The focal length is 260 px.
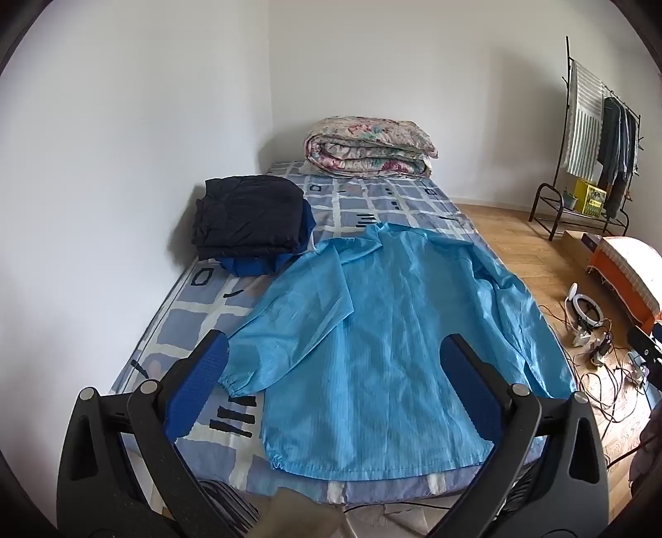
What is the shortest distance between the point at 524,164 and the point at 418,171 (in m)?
1.105

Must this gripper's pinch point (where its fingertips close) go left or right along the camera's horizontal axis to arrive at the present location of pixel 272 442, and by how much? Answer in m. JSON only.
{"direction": "left", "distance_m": 0.084}

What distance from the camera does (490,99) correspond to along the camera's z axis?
4.143ft

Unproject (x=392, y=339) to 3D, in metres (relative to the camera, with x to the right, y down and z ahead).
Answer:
(0.113, 0.141, 0.441)

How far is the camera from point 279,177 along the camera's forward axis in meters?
0.807

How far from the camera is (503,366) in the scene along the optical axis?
343mm

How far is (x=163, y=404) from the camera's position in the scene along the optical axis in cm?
6.1

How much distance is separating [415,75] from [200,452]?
1994mm

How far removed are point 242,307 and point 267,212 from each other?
25.2 centimetres

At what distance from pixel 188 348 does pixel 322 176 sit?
3.884 feet

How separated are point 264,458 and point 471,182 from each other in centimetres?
201.0

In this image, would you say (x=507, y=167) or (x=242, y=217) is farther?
(x=507, y=167)

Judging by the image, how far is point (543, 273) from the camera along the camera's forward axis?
1.102 meters

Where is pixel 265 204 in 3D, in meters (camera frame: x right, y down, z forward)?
(-0.177, -0.157, 0.660)

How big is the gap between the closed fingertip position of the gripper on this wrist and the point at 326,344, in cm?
32.6

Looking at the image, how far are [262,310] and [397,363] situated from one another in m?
0.287

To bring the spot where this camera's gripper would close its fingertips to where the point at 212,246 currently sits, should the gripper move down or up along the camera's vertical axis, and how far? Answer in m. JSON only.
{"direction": "up", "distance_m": 0.076}

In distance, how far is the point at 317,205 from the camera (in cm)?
102.8

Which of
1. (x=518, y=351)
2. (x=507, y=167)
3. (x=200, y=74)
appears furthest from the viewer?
(x=507, y=167)

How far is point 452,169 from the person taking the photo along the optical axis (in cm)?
163.0

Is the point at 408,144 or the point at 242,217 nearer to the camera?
the point at 242,217

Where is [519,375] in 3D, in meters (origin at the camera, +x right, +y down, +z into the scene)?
(0.329, 0.197, 0.319)

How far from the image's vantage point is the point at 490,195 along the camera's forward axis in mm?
1677

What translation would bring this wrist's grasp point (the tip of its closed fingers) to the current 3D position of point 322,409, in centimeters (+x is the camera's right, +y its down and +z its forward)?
(-1.2, 18.1, 19.7)

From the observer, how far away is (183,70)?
47.6 cm

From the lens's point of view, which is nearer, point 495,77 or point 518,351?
point 518,351

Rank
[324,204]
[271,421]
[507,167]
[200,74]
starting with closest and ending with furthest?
[271,421] < [200,74] < [324,204] < [507,167]
